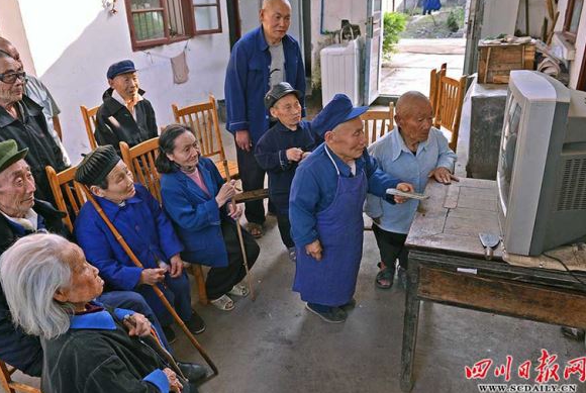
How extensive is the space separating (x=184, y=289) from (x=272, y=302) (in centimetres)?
63

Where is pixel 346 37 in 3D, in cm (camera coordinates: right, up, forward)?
(78, 233, 633)

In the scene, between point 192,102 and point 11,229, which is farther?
point 192,102

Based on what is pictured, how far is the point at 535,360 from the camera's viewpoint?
2280mm

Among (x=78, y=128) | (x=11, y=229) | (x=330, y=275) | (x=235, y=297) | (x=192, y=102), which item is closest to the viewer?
(x=11, y=229)

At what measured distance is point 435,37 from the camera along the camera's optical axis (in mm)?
15498

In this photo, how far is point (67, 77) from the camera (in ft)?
14.3

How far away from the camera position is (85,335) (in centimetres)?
132

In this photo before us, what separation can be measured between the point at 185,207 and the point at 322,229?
782 mm

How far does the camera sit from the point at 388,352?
2.38 meters

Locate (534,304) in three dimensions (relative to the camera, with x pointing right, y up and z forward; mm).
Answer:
(920, -411, 1638)

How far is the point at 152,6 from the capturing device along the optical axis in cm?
561

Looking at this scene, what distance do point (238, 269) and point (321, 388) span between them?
94 centimetres

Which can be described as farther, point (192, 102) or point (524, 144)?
point (192, 102)

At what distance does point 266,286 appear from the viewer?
2994 millimetres

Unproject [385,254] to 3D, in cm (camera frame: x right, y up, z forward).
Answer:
(60, -38, 280)

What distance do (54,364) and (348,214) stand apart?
149 centimetres

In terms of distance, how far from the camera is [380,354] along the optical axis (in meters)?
2.37

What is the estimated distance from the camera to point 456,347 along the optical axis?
2384 mm

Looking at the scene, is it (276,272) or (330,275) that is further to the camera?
(276,272)

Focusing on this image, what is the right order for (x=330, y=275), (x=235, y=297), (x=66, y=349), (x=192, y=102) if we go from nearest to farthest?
(x=66, y=349), (x=330, y=275), (x=235, y=297), (x=192, y=102)

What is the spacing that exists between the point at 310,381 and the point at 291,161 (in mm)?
1296

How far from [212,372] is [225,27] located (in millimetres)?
5808
